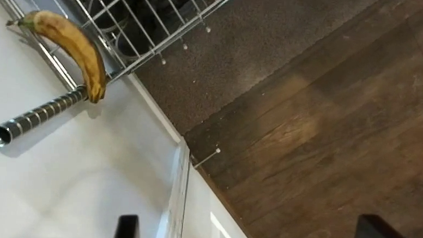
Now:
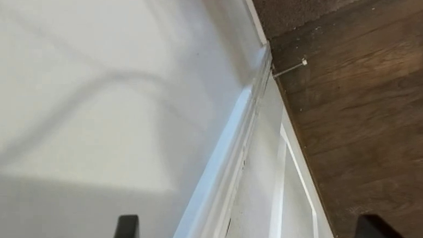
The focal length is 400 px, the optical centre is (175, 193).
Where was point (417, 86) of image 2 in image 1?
[319, 148]
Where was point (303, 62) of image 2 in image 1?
[217, 150]
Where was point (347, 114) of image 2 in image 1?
[268, 182]
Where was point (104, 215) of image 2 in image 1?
out of view
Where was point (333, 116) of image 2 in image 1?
[257, 187]
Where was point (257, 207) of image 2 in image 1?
out of view
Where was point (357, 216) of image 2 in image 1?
out of view
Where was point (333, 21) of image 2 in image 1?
[233, 110]
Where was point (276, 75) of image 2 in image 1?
[197, 165]
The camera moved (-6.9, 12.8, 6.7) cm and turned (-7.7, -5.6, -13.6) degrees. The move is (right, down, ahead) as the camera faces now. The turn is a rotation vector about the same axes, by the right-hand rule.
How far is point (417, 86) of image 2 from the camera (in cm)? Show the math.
In image 1: (319, 148)
Lens distortion: small
Corrected for the turn = (319, 148) rotated by (7.7, 5.6, 13.6) degrees = (382, 132)
Disparity in y = 132 - 86 = 46 px
Pixels from centre = 132 - 193 = -61 px
Depth = (focal length * move down - pixels from centre * move ahead) / disparity = (400 * 12.8 - (-61) * 6.7) / 46 = (5120 - (-408.7)) / 46 = 5528.7 / 46 = 120.2 cm
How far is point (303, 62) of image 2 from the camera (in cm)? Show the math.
In image 1: (217, 150)
Lens distortion: small
Corrected for the turn = (217, 150) rotated by (7.7, 5.6, 13.6) degrees = (274, 110)
Disparity in y = 110 - 62 = 48 px
Pixels from centre = 110 - 193 = -83 px
Depth = (focal length * move down - pixels from centre * move ahead) / disparity = (400 * 12.8 - (-83) * 6.7) / 48 = (5120 - (-556.1)) / 48 = 5676.1 / 48 = 118.3 cm
